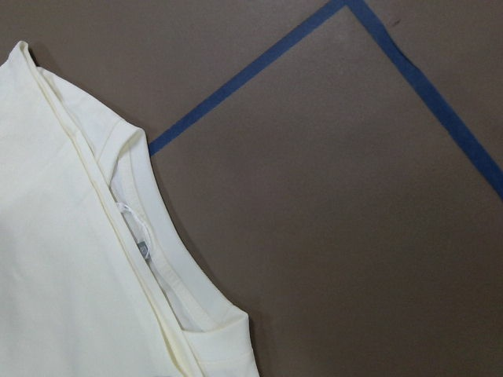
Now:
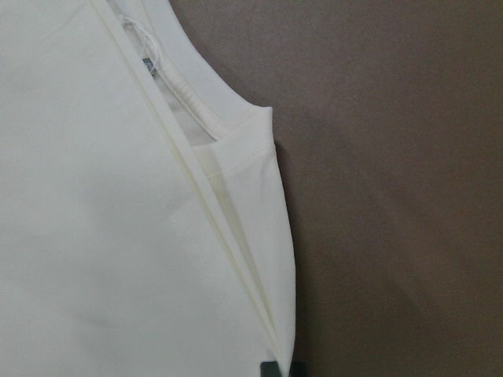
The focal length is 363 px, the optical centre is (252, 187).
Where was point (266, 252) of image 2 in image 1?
out of view
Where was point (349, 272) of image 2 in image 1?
out of view
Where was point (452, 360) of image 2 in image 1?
out of view
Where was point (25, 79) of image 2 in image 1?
[51, 244]
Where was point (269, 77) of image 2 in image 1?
[243, 274]
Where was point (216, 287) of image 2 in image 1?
out of view
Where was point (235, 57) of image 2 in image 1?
[214, 250]
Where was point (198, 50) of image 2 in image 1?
[184, 238]
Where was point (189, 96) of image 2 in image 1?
[176, 284]
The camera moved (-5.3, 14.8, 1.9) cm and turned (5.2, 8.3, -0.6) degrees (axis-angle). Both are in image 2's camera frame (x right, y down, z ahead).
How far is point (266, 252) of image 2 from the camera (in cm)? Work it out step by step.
Match in image 1: out of view, so can't triangulate
Estimated depth ≈ 19.1 cm
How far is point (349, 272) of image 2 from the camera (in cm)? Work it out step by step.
Match in image 1: out of view, so can't triangulate
Estimated depth ≈ 19.3 cm
